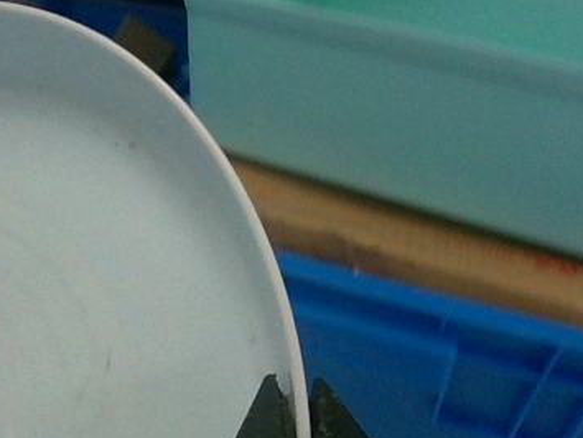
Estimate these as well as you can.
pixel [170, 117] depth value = 11.0 cm.
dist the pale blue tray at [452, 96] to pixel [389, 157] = 5.0 cm.
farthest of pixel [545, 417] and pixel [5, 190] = Pixel [545, 417].
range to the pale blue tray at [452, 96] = 35.8 cm.
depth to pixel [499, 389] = 34.1 cm.
